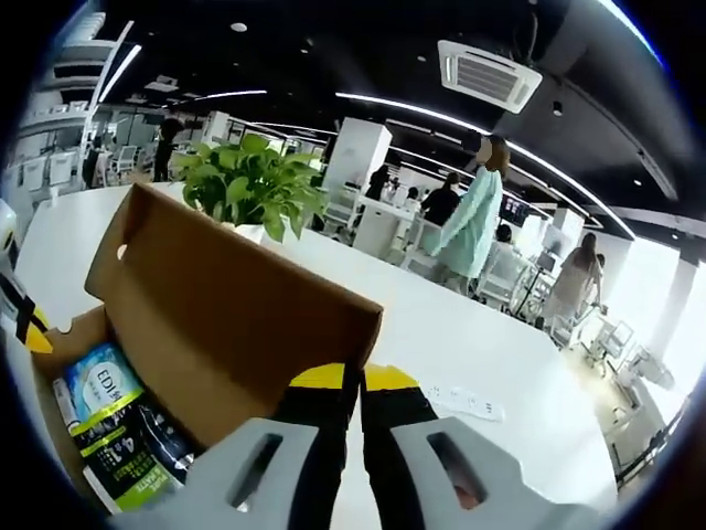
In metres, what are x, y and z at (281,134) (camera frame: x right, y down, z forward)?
(-1.918, -3.383, 5.282)

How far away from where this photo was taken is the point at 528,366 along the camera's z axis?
48.5 cm

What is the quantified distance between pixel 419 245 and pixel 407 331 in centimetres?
153.2

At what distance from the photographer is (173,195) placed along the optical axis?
0.881m

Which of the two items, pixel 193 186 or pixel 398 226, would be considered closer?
pixel 193 186

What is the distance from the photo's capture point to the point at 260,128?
5.210 metres

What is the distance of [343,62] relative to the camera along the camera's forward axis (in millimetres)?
2404

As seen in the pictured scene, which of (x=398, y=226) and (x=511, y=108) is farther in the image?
(x=398, y=226)

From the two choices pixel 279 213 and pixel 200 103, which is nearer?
pixel 279 213

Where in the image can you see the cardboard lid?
[221,320]

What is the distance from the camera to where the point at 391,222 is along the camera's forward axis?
303.4cm

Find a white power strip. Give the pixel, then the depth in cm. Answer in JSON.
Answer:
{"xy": [463, 400], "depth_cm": 34.4}

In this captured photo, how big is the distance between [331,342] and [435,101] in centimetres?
395.3

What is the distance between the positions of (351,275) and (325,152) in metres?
5.444

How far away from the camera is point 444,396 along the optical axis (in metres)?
0.345

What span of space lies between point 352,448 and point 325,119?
6.242 m

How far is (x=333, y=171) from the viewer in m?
5.298

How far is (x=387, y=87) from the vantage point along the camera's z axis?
9.598 ft

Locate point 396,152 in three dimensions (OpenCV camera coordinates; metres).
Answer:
(1.096, -2.831, 5.508)
